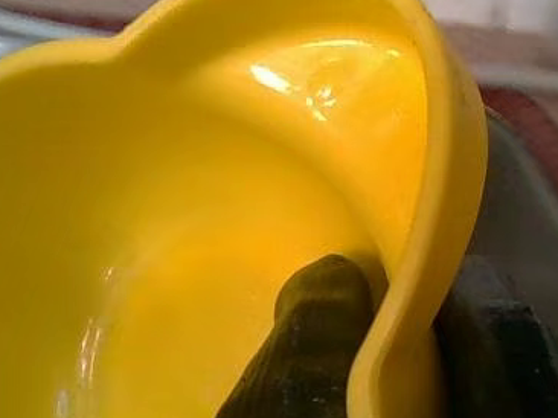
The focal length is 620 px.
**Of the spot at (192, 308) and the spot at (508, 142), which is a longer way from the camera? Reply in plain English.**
The spot at (508, 142), by depth.

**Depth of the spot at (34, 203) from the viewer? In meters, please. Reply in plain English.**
Looks like 0.128 m.

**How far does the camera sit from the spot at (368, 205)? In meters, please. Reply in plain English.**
Depth: 0.088 m.

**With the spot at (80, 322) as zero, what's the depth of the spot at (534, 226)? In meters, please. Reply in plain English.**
That's about 0.099 m.

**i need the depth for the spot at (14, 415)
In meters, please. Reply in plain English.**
0.139 m from the camera.

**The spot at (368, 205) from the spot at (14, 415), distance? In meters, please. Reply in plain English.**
My estimate is 0.099 m.

